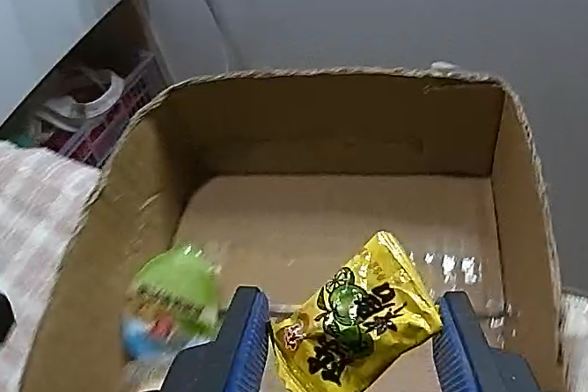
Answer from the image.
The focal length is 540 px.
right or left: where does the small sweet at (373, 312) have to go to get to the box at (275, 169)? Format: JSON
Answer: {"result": "left"}
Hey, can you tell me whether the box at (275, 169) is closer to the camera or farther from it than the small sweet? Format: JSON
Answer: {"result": "farther"}
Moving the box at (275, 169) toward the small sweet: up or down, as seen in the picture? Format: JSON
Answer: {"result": "down"}
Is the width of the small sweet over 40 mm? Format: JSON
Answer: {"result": false}
